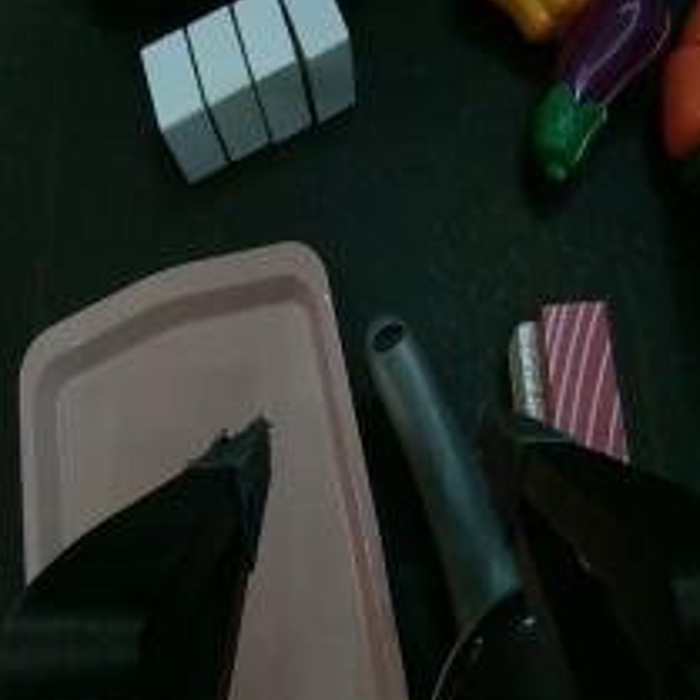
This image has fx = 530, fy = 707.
<question>Locate a white sliced block with one point. Not visible? Then just say "None".</question>
<answer>(226,78)</answer>
<question>If I'm looking through this camera, how far away is the spot at pixel (169,309)? (Unit: m)</question>
<answer>approx. 0.248 metres</answer>
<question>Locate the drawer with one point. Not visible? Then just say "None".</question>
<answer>None</answer>
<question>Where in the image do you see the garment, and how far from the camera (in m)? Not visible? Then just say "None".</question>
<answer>None</answer>
<question>How much distance separates the camera from the dark handle at (427,450)? (Unit: m)
Not visible? Then just say "None".</question>
<answer>approx. 0.196 metres</answer>
